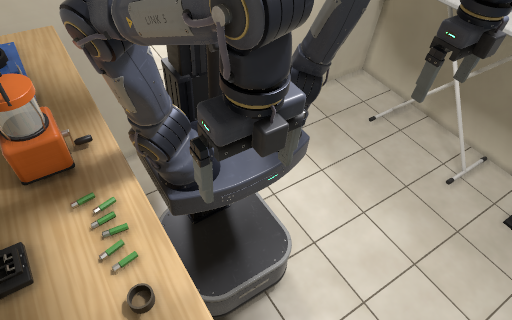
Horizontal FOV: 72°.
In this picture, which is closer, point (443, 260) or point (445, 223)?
point (443, 260)

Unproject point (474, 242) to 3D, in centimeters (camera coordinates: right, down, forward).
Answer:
(111.7, 42.2, 180.2)

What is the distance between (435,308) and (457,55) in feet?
4.621

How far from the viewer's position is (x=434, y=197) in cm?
198.3

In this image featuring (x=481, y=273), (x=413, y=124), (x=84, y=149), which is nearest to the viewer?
(x=84, y=149)

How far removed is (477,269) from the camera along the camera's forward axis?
1702 mm

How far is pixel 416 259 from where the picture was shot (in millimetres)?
1717

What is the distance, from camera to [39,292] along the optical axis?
2.053 feet

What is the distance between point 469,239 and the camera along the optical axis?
181.2cm

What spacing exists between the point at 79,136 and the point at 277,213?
1158 millimetres

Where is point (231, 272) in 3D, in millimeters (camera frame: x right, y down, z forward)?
(-94, 431, 1350)

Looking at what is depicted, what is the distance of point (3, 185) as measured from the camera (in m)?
0.773

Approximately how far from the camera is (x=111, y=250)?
0.675m

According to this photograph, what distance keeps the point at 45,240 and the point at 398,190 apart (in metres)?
1.791

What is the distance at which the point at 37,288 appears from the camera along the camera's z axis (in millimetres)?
630

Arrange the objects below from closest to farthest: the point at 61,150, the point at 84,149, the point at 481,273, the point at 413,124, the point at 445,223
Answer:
the point at 61,150, the point at 84,149, the point at 481,273, the point at 445,223, the point at 413,124

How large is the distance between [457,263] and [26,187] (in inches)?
71.41

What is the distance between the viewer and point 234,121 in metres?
0.341

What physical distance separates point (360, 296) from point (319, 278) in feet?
0.631

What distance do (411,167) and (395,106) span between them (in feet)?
1.697

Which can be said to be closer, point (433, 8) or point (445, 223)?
point (445, 223)

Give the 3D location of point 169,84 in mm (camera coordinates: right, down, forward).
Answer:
(-255, -222, 1038)

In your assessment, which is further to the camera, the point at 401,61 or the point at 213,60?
the point at 401,61
